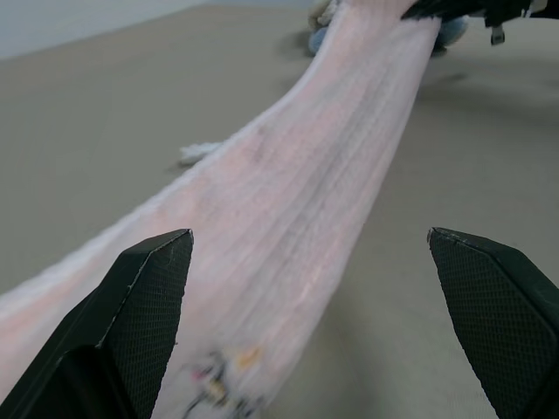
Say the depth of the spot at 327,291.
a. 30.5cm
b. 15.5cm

b

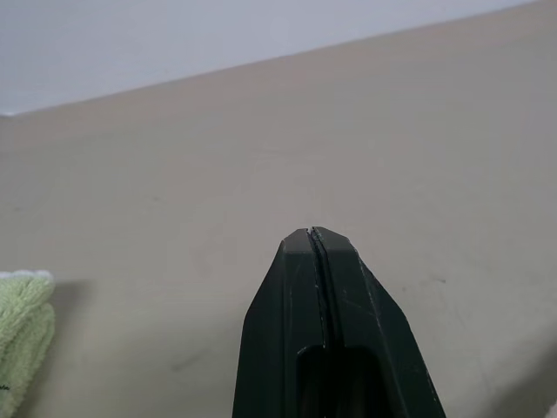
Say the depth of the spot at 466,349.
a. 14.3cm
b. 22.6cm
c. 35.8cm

a

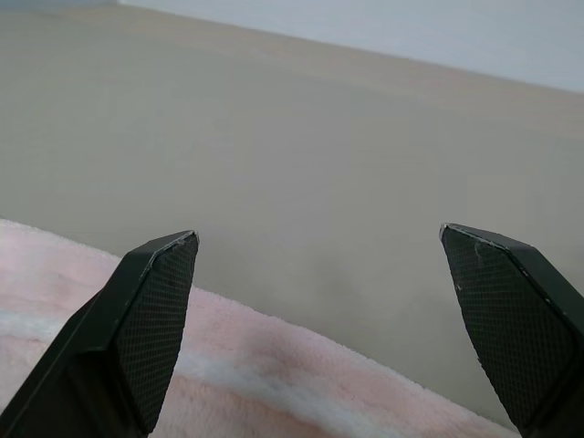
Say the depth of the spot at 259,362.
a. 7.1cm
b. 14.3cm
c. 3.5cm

b

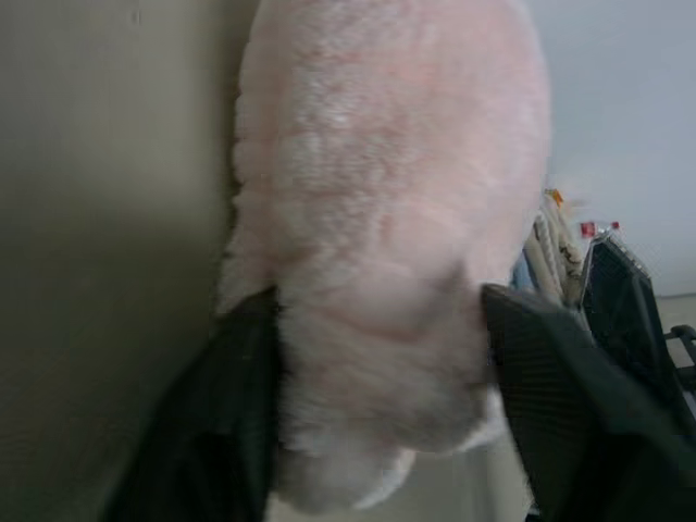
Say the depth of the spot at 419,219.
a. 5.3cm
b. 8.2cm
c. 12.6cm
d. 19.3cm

b

